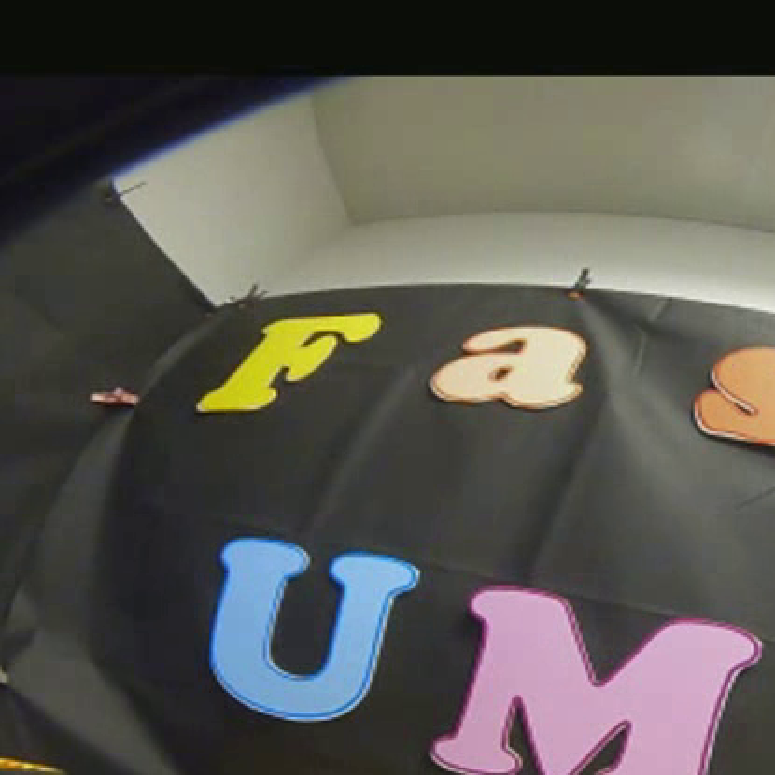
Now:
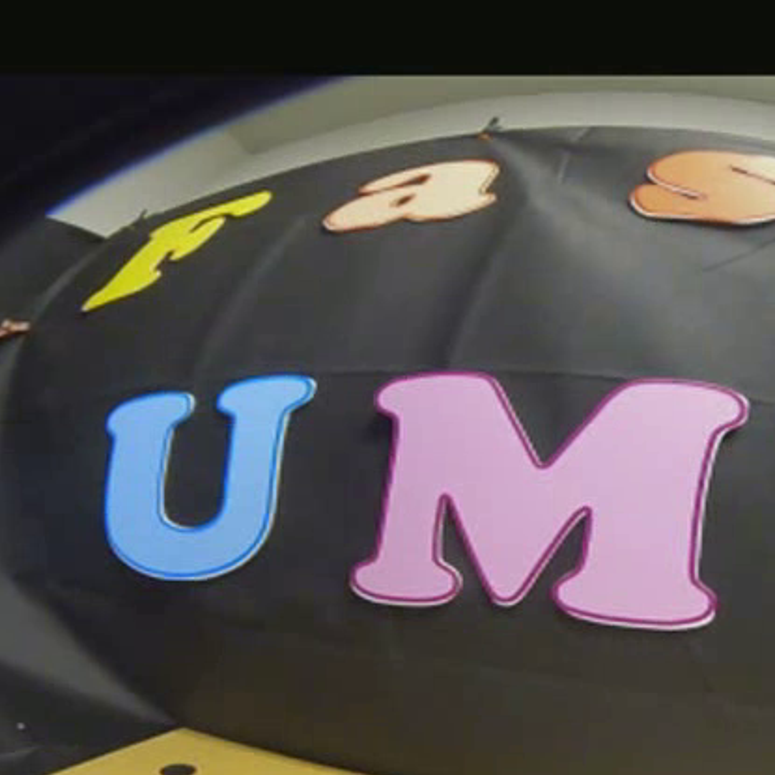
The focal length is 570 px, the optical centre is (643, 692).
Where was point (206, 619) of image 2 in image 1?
[291, 751]
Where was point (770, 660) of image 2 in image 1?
out of view
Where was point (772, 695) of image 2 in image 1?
out of view
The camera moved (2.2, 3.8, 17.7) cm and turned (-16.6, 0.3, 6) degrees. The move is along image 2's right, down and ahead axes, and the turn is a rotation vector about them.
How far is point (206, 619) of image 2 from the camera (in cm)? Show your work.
Same point in image 1: (291, 751)
Lens distortion: too large to triangulate
Depth ≈ 56.7 cm
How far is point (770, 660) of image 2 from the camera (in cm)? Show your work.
Same point in image 1: out of view, so can't triangulate
Depth ≈ 57.9 cm
